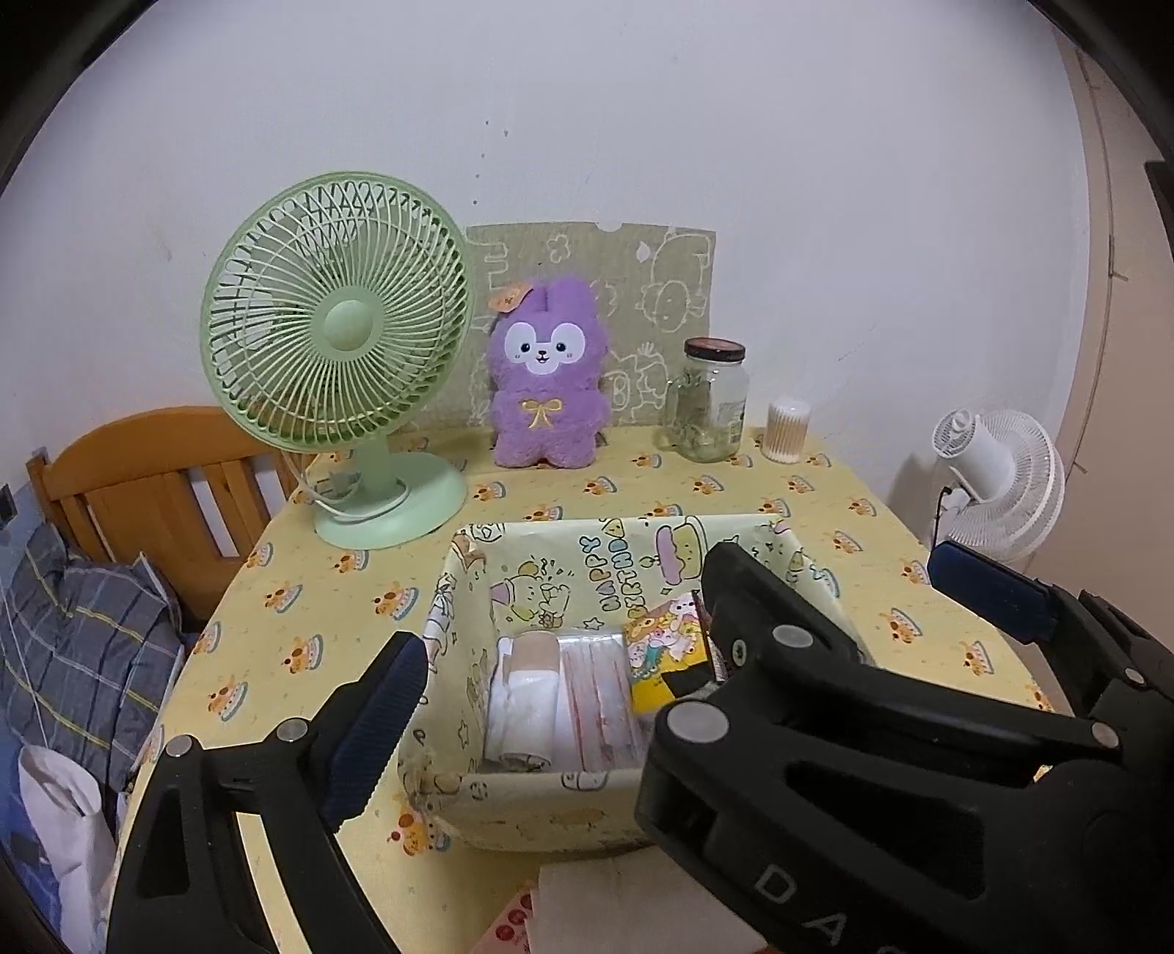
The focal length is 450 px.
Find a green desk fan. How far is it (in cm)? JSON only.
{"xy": [336, 312], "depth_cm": 24.3}
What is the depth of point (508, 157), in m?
0.411
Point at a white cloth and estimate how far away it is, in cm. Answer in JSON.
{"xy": [605, 899], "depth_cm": 13.1}
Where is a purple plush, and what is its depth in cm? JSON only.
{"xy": [548, 349], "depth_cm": 47.4}
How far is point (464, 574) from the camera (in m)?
0.232
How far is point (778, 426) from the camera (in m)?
0.526
